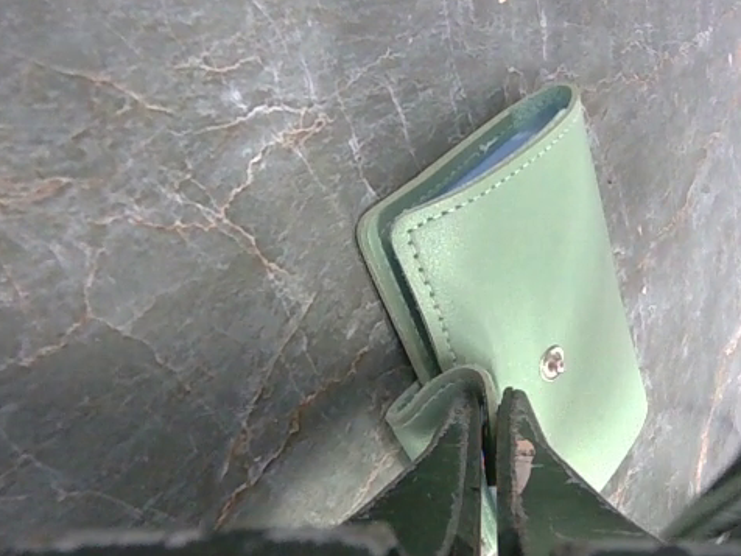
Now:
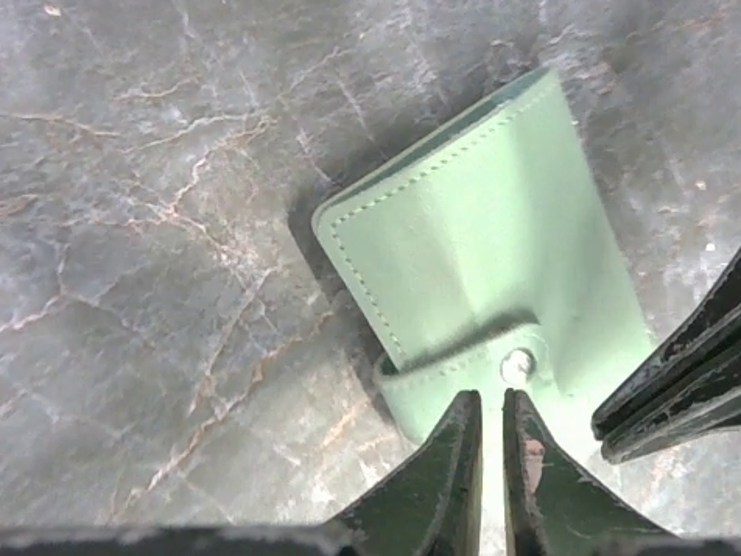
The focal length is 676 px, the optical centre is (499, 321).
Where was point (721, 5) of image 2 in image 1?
[654, 67]
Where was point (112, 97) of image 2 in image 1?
[171, 64]
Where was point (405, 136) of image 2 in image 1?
[440, 154]
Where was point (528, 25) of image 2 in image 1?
[534, 58]
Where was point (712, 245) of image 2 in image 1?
[645, 288]
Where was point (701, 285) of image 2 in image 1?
[638, 326]
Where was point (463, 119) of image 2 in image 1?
[495, 141]
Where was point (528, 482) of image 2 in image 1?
on the gripper
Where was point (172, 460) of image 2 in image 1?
hidden
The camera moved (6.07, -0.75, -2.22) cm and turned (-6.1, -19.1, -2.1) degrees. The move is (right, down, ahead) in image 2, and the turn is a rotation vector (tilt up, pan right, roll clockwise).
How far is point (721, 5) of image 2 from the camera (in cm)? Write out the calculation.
Same point in image 1: (654, 67)
Lens distortion: small
Corrected for the turn = (654, 67) rotated by (6.1, 19.1, 2.1) degrees = (952, -56)
Shift in x = 952 - 721 = 231 px
Pixels from centre = 952 - 499 = 453 px
Depth = (focal length * move right - pixels from centre * move ahead) / shift = (676 * 6.07 - 453 * (-2.22)) / 231 = (4103.32 - (-1005.66)) / 231 = 5108.98 / 231 = 22.1 cm
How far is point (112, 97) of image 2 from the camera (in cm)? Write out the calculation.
Same point in image 1: (171, 64)
Lens distortion: small
Corrected for the turn = (171, 64) rotated by (6.1, 19.1, 2.1) degrees = (420, -1)
Shift in x = 420 - 112 = 308 px
Pixels from centre = 420 - 499 = -79 px
Depth = (focal length * move right - pixels from centre * move ahead) / shift = (676 * 6.07 - (-79) * (-2.22)) / 308 = (4103.32 - 175.38) / 308 = 3927.94 / 308 = 12.8 cm
